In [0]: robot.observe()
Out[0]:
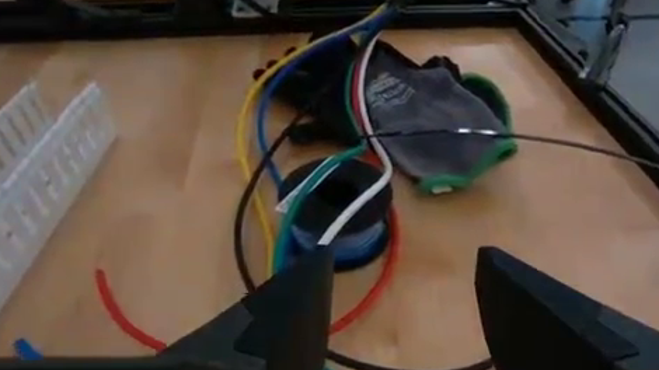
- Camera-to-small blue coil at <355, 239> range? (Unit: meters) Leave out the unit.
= 0.265
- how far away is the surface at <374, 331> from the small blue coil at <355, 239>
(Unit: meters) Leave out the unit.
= 0.052
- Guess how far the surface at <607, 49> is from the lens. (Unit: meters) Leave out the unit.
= 0.409
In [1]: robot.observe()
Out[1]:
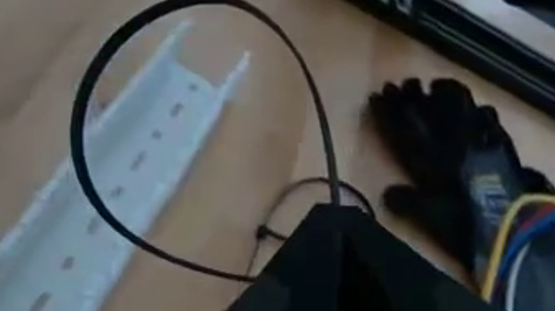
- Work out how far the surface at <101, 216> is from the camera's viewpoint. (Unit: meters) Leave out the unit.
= 0.306
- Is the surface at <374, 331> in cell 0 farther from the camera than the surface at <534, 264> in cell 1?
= no
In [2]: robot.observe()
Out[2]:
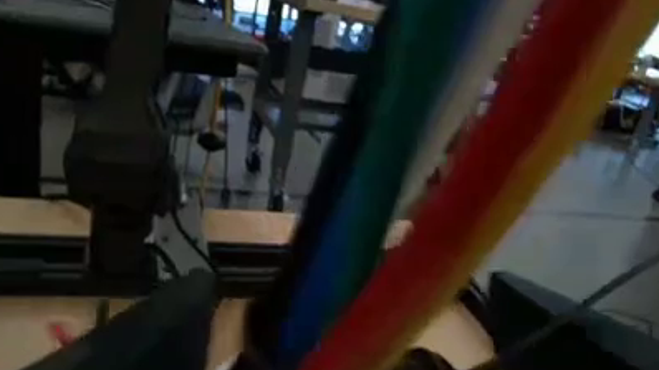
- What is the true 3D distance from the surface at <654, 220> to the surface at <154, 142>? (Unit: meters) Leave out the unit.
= 3.822
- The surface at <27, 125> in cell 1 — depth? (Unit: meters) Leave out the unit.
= 0.318
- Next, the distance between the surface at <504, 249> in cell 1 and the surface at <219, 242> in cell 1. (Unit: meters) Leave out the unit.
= 0.205
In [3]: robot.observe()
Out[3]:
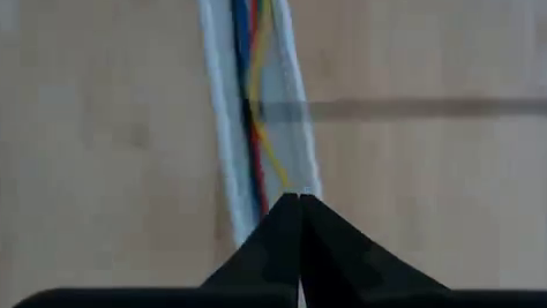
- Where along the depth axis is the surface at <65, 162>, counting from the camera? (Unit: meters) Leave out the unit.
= 0.244
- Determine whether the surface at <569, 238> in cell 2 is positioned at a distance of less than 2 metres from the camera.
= no
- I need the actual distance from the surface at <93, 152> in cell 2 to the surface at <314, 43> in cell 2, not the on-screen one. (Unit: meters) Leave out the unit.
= 2.042
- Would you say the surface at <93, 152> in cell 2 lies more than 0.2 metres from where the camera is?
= yes
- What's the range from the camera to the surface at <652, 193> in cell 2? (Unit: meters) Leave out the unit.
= 3.959
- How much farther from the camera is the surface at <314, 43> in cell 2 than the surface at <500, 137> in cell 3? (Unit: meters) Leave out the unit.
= 2.055
